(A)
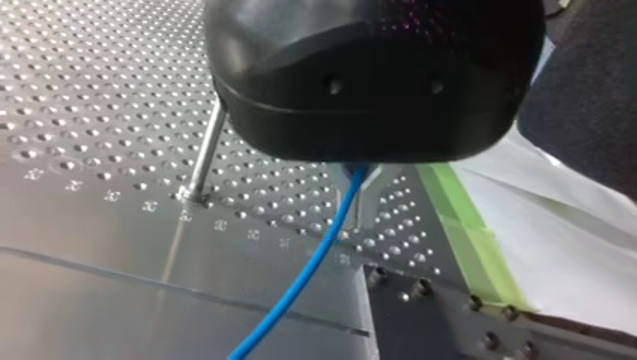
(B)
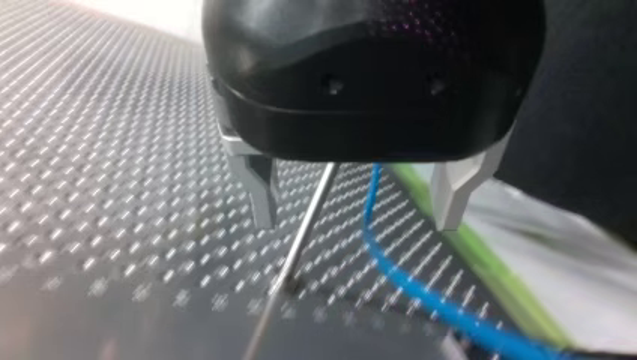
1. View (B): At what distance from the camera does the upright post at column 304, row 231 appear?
267 millimeters.
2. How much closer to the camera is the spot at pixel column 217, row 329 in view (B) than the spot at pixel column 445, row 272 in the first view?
92 millimeters.
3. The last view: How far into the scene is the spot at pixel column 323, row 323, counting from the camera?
265 millimeters.
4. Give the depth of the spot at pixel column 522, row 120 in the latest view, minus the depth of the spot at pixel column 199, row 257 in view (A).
614 millimeters.
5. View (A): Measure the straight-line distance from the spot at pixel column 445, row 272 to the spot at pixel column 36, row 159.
263 millimeters.
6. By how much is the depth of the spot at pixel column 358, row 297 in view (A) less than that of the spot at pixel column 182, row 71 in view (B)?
354 millimeters.
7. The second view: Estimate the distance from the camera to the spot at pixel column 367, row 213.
420 millimeters.
